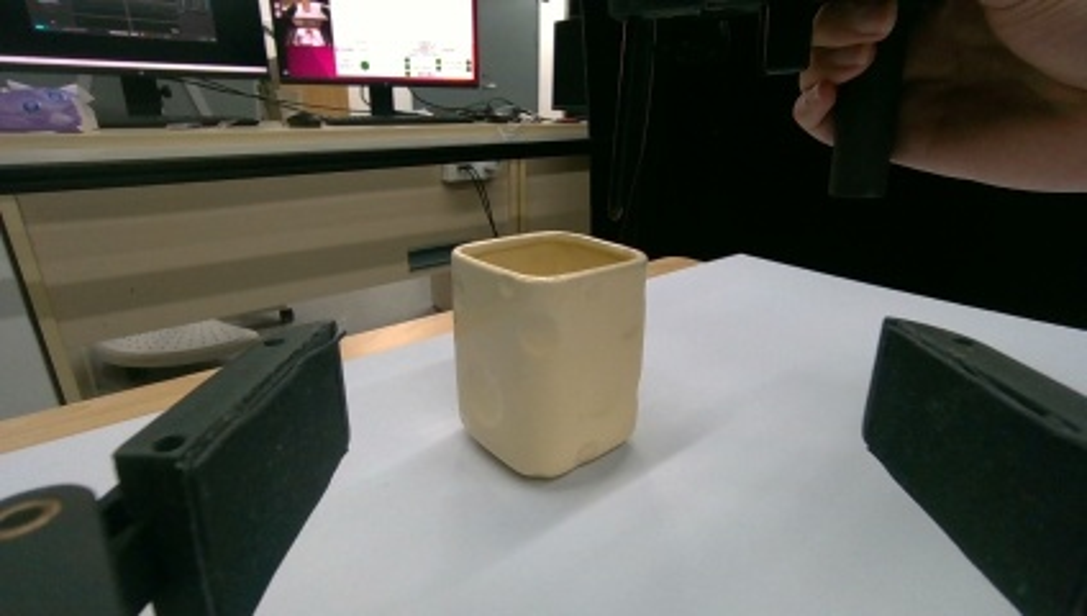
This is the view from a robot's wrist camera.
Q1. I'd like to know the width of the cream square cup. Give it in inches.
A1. 3.8 in.

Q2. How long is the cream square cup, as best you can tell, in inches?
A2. 5.4 in.

